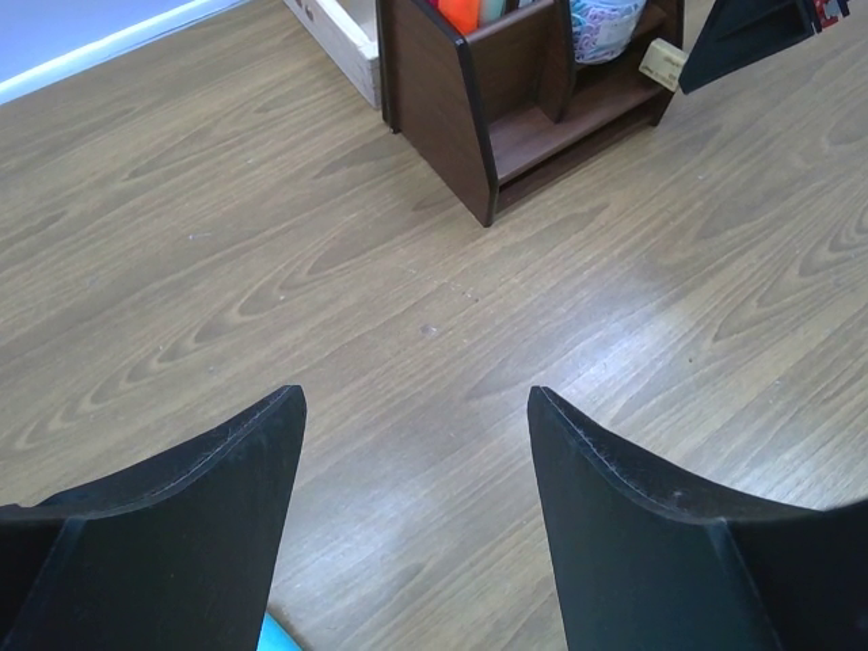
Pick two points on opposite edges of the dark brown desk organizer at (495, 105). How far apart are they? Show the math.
Actual size ≈ 22.9 cm
Edges: (384, 113), (662, 113)
Size in pixels = 662 - 384 = 278 px
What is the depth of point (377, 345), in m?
0.370
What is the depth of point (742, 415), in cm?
34.6
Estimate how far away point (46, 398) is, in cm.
35.8
